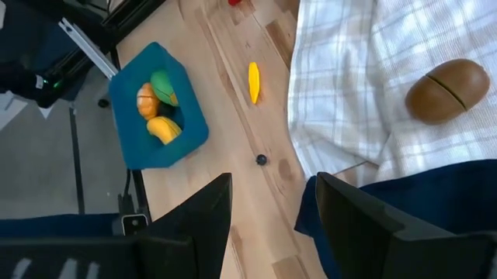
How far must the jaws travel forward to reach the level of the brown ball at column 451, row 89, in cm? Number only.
12.7
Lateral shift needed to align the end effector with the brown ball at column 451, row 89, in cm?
16.5 to the right
